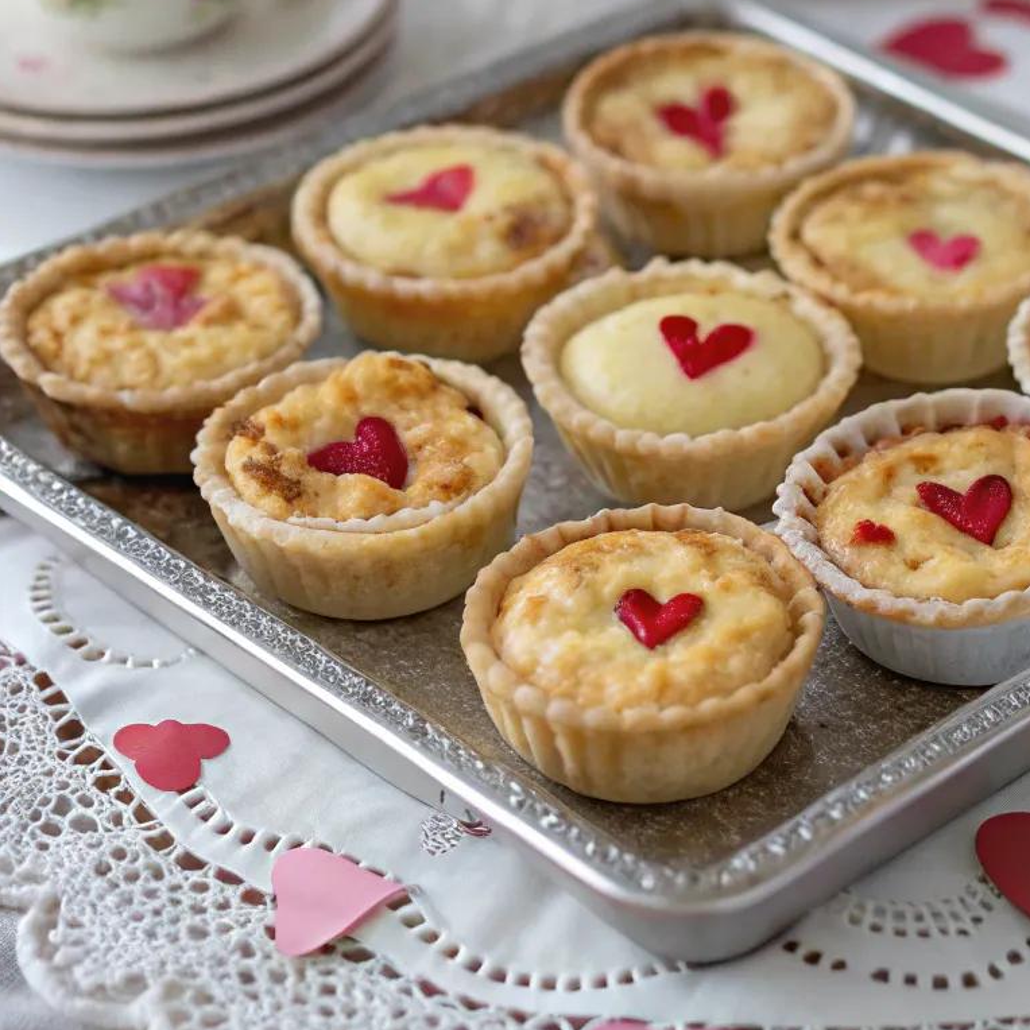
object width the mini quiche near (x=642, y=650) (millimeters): 69
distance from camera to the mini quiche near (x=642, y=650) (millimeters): 681
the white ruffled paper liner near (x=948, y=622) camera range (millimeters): 686
